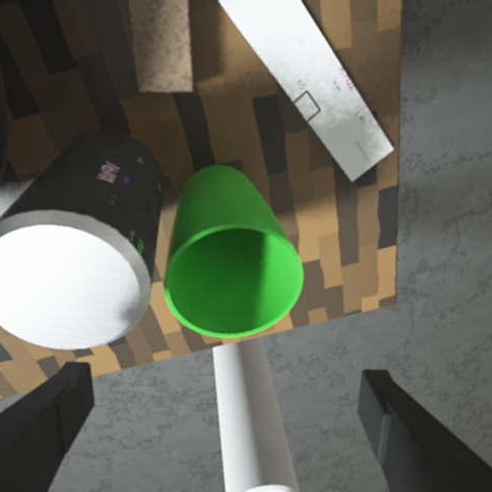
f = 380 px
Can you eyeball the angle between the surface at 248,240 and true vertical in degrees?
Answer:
6°
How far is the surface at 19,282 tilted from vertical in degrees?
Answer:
90°
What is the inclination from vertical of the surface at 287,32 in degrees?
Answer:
90°
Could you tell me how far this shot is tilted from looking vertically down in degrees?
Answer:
32°
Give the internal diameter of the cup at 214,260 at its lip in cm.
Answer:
6.2 cm
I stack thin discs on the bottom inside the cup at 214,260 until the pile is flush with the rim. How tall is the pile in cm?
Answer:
9.7 cm
